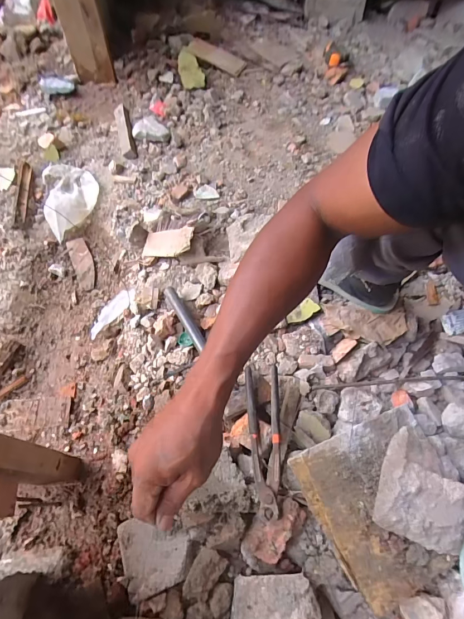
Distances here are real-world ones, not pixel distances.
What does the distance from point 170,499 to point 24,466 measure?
205 mm

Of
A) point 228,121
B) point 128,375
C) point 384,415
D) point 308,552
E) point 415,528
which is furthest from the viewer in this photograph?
point 228,121

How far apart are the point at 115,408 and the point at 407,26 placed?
1691 millimetres

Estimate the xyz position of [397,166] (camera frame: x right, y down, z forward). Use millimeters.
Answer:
(124, -107, 249)

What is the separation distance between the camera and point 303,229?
1.077 feet

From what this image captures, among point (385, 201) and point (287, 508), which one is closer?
point (385, 201)

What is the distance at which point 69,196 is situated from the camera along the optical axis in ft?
2.621

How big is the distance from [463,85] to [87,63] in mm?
1112

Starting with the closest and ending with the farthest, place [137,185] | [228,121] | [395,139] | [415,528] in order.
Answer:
[395,139]
[415,528]
[137,185]
[228,121]

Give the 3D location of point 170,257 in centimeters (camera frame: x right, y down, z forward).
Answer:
(-12.6, -10.7, 71.2)

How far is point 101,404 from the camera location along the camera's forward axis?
1.974 ft

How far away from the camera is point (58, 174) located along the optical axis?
2.684 feet

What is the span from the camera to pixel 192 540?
1.636 feet

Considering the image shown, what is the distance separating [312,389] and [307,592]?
26.5 cm

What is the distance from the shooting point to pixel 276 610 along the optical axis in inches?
16.14

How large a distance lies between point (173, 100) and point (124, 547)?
1.057 meters

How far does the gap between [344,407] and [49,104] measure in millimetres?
1063

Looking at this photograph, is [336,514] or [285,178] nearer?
[336,514]

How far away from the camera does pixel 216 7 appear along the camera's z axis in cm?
121.1

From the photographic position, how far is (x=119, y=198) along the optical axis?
0.829 m

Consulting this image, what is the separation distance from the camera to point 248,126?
3.243 ft

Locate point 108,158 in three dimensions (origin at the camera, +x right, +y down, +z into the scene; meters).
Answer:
(-0.316, -0.389, 0.893)

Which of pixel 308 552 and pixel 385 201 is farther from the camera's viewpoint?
pixel 308 552
